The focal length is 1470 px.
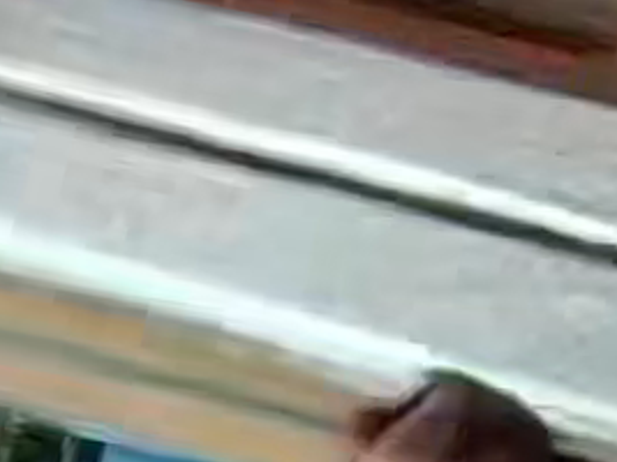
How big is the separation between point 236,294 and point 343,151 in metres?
0.08

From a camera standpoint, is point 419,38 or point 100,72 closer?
point 100,72

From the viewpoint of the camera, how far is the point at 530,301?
61.3 cm

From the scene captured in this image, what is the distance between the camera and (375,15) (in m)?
0.81

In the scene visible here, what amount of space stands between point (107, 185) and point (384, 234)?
4.86 inches

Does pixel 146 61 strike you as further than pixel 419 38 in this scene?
No

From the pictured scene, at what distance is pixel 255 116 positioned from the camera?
656 mm

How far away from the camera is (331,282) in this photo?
615 millimetres

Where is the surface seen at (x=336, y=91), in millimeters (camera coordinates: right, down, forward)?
(13, -63, 660)

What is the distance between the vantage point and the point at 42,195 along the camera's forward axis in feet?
2.08

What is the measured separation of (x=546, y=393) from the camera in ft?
1.96

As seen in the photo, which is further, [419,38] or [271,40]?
[419,38]

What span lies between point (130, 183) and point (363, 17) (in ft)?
0.71

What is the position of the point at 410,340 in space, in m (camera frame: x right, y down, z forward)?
(0.042, 0.045, 0.603)

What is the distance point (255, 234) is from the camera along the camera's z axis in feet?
2.06

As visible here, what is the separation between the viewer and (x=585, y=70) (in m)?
0.83

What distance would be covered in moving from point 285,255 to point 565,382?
0.13m

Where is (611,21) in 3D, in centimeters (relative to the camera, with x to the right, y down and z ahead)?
(17.1, -11.8, 82.2)

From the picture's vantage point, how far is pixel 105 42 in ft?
2.22

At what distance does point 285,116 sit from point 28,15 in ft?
0.45

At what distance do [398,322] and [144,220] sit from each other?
0.12 m
